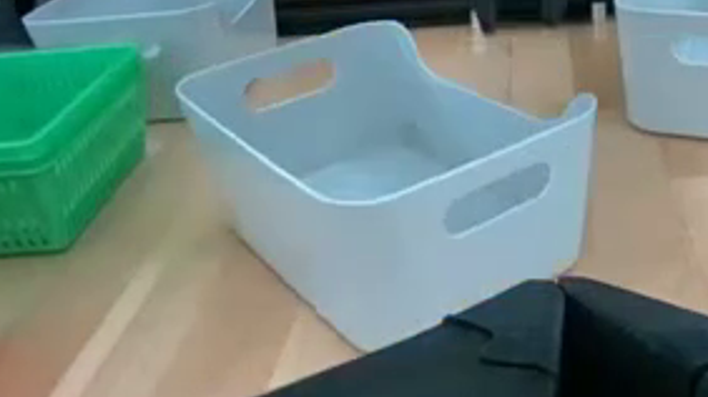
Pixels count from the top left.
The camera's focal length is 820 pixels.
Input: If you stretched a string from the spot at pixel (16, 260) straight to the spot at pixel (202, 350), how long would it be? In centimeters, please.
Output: 16.1 cm
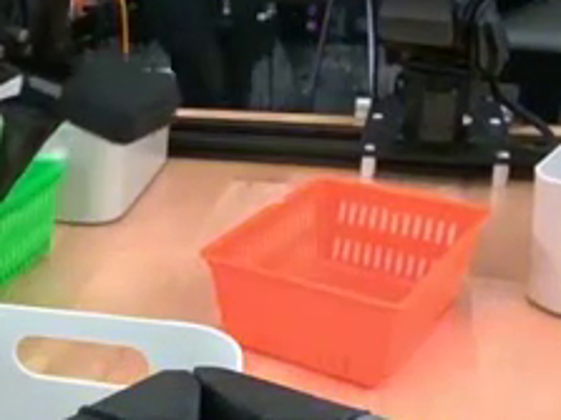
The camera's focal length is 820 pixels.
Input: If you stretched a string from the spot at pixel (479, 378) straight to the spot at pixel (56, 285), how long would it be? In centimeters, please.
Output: 26.4 cm
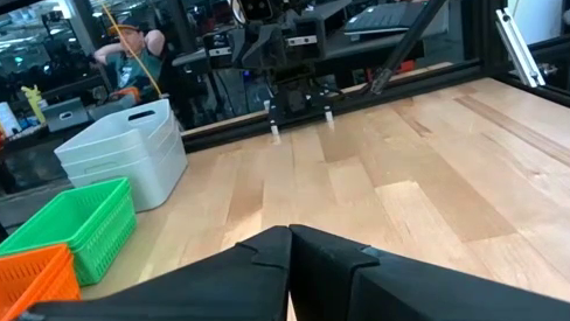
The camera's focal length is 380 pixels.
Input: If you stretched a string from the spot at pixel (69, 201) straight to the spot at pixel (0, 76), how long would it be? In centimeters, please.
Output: 273.6 cm
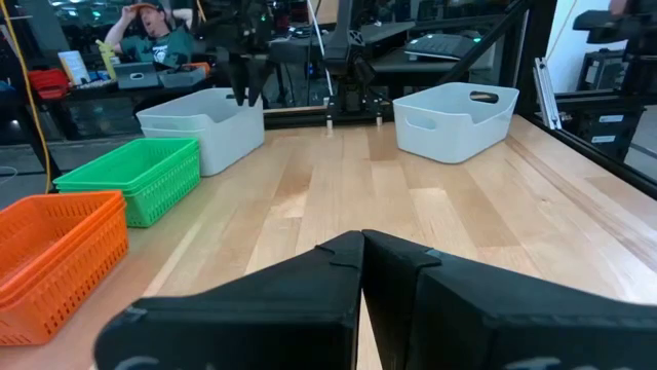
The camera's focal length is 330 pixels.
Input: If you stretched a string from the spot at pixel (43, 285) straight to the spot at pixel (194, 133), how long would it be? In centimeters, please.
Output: 30.6 cm
